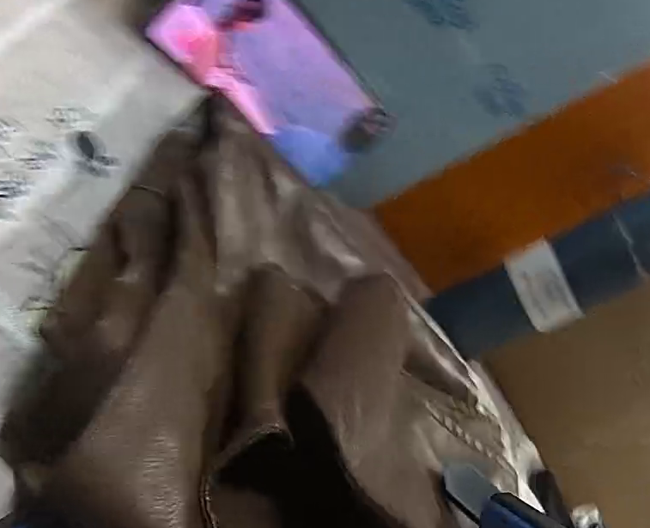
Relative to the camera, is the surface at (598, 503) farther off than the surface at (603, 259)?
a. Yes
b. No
a
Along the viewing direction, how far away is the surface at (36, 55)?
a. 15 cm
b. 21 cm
b
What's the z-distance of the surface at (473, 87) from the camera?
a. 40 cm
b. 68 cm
a
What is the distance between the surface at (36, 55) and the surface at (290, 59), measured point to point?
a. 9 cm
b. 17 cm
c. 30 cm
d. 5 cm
b
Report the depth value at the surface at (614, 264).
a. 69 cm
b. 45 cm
b
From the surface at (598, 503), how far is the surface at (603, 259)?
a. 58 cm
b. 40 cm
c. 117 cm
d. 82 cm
b
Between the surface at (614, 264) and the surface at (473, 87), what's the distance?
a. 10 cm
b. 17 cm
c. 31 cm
b
